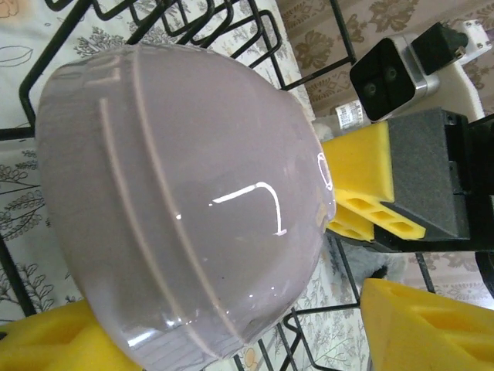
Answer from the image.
Input: Up or down in the image to point at the bowl at pixel (186, 201)? Use a full sentence.
Output: To aim directly at the bowl at pixel (186, 201), the end effector must shift, in its own camera frame, up.
Input: how far away is the bowl at pixel (186, 201) from the camera in this shot
Give it in cm. Use a full sentence.
Output: The picture puts the bowl at pixel (186, 201) at a depth of 6.3 cm.
Input: Horizontal alignment with the bowl at pixel (186, 201) requires moving which way, left or right? Use a full sentence.
Output: Relative to my fingers, the bowl at pixel (186, 201) is on my left.
